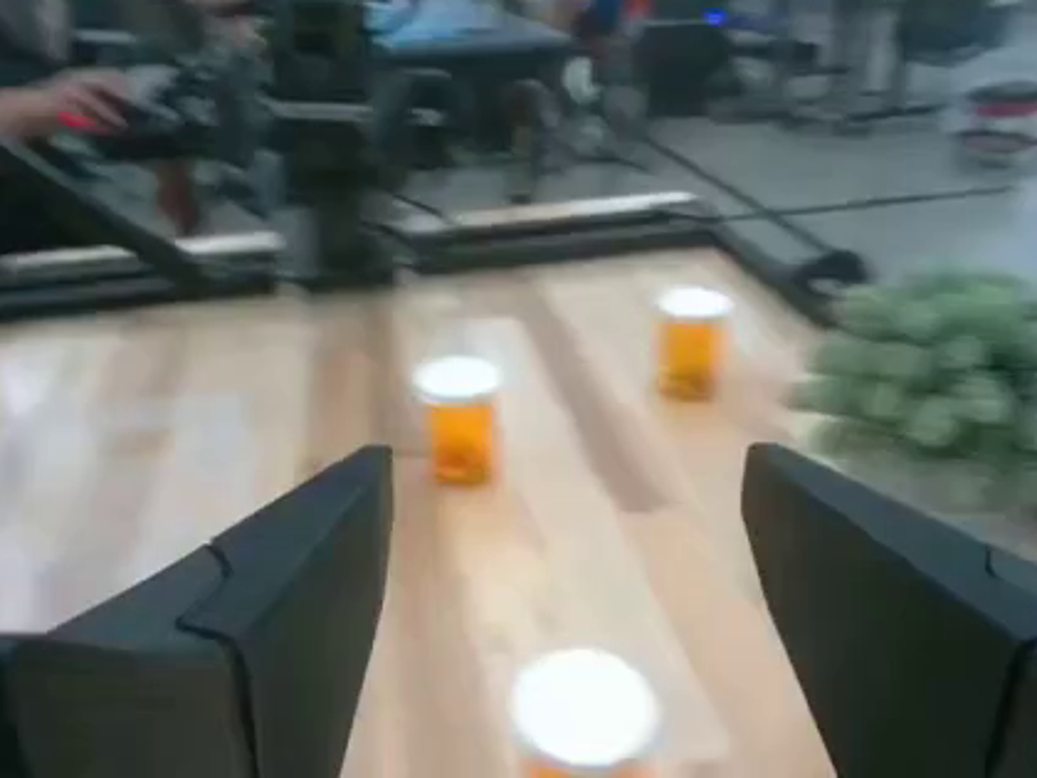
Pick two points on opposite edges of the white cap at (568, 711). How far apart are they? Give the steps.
Physical span ≈ 4.8 cm
Edges: (512, 711), (658, 711)
Span in pixels = 658 - 512 = 146 px
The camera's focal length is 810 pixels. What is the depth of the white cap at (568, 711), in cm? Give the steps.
Depth = focal length · physical span / span in pixels = 810 · 4.8 / 146 = 26.6 cm
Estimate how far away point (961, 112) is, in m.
3.97
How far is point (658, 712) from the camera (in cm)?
33.4
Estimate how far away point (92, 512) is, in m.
0.47
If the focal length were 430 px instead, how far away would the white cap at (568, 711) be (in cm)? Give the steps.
Depth = focal length · physical span / span in pixels = 430 · 4.8 / 146 = 14.1 cm
